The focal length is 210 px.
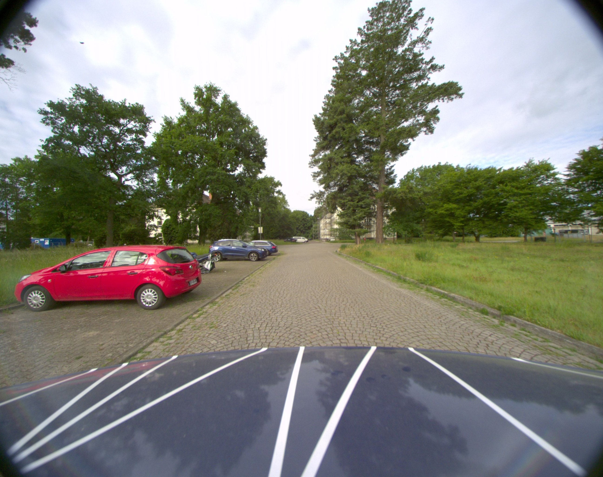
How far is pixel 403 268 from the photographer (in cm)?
905

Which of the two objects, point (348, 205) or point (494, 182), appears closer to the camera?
point (348, 205)

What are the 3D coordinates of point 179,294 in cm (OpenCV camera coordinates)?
(-298, 130, 511)

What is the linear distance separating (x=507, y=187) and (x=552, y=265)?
71.9 feet

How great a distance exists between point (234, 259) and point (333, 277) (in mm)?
8992

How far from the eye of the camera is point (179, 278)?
17.1 feet

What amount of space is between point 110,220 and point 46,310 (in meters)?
24.9

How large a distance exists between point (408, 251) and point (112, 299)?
1571 centimetres

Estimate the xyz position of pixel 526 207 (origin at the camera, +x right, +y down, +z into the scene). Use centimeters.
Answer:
(2712, -407, 2565)

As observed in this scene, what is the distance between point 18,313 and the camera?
5.03 m

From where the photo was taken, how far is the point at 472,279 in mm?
7202

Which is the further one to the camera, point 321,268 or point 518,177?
point 518,177

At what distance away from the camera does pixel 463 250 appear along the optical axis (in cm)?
1672

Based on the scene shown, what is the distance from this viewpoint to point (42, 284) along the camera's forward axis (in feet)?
15.6

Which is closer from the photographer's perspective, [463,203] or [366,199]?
[366,199]

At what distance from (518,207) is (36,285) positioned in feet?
122

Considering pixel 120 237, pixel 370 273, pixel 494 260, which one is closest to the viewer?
pixel 370 273

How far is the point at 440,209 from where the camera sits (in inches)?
1221

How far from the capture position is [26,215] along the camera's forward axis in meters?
32.2

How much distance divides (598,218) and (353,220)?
19951 millimetres

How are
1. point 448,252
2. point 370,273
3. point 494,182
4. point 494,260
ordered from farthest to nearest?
point 494,182 → point 448,252 → point 494,260 → point 370,273

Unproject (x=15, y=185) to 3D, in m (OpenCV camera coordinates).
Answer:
(-43.25, -8.26, 31.84)

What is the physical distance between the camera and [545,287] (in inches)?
240
